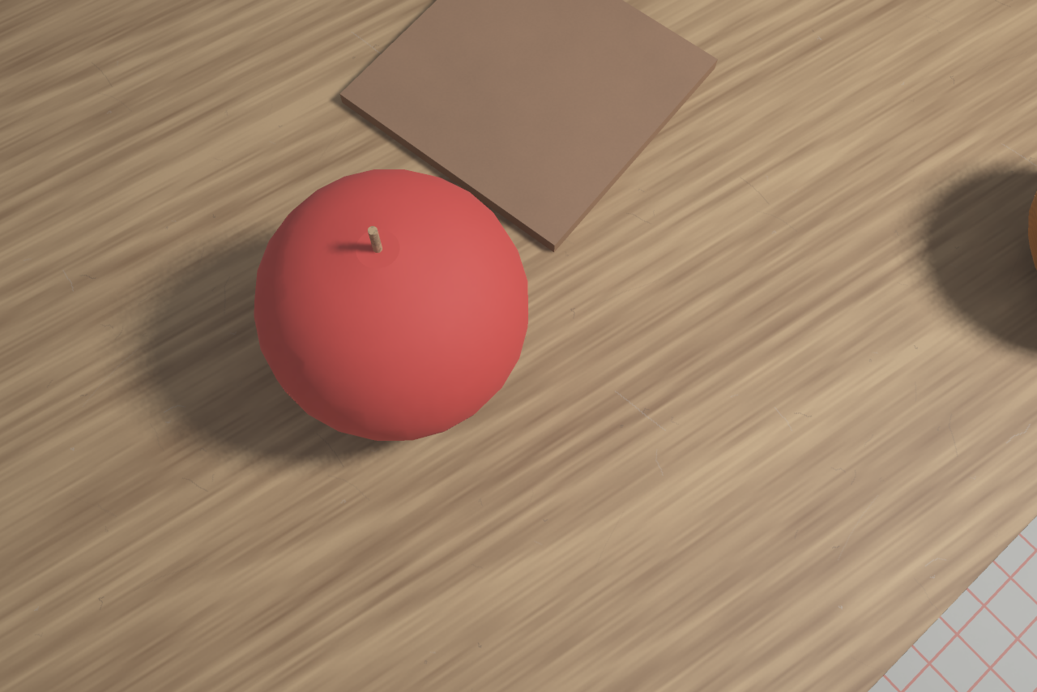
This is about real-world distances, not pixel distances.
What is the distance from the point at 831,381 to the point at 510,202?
125mm

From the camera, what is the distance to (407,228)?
25.9 centimetres

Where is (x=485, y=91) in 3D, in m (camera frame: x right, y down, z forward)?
(-0.012, -0.094, 0.357)

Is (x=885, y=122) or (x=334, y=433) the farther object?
(x=885, y=122)

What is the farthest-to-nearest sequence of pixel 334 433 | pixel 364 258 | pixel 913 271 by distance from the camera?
1. pixel 913 271
2. pixel 334 433
3. pixel 364 258

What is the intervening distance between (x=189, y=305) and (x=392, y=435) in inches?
4.02

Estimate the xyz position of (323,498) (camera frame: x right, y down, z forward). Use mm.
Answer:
(-62, 49, 307)

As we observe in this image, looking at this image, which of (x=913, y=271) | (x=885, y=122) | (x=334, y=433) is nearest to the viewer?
(x=334, y=433)

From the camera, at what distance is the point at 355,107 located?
1.169 feet

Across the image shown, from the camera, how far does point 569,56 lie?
0.36 metres

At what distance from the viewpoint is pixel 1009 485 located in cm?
30.9

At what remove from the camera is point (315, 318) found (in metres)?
0.26

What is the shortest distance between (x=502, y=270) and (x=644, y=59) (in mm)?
138

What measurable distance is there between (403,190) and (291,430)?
0.10 metres

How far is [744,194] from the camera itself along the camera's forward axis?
34.8 centimetres

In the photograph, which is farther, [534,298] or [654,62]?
[654,62]

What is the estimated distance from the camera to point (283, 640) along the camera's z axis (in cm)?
29.1

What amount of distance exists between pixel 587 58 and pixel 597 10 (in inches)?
0.91

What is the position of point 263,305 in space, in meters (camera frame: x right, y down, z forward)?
(-0.071, -0.011, 0.268)

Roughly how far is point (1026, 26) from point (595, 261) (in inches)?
7.84

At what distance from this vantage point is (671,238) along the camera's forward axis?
34.1 centimetres

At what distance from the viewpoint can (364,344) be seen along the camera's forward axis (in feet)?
0.83
